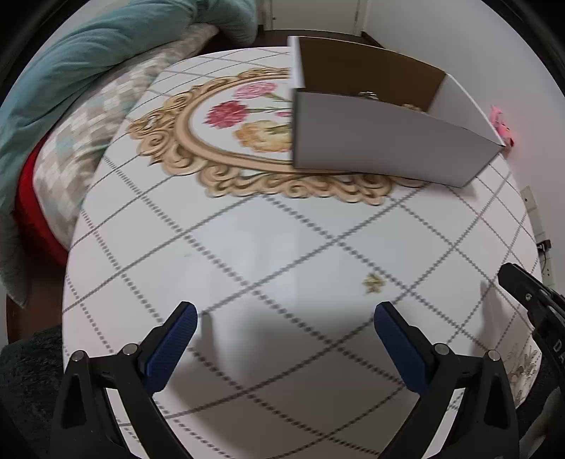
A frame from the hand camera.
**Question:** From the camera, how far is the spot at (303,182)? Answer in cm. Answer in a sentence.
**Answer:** That's 15.9 centimetres.

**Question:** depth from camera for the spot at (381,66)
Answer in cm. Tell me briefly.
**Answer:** 15.5 centimetres from the camera.

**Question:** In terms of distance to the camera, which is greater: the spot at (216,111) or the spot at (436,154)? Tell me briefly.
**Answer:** The spot at (216,111), by depth.

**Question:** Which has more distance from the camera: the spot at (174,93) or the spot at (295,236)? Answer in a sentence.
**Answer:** The spot at (174,93) sits farther back.

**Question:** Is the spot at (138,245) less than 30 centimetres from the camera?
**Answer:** yep

